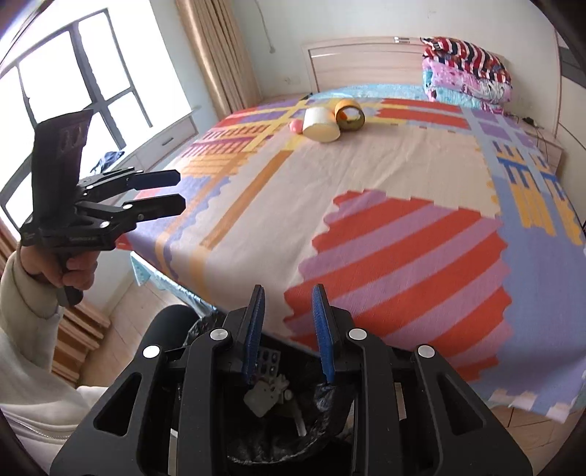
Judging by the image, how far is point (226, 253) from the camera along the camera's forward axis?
0.220 metres

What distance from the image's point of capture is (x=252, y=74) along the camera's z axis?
70.40 inches

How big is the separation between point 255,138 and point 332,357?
16.36 inches

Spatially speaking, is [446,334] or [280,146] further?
[280,146]

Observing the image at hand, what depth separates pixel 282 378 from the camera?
0.350 metres

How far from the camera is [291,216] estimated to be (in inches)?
9.05

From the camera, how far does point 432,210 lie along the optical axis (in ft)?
0.608

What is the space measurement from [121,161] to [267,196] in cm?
145.2

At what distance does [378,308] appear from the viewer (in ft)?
0.474

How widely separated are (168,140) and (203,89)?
546 millimetres

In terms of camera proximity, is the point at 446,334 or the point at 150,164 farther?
the point at 150,164

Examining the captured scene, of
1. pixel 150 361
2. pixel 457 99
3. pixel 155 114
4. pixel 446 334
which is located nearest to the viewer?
pixel 150 361

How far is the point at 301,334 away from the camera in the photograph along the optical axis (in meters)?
0.181

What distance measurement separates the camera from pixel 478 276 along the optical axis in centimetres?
13.1

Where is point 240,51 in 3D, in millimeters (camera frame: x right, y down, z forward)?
(-494, -1758, 1521)

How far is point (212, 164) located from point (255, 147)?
0.279ft

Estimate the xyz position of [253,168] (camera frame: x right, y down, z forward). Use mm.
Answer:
(-59, -104, 321)
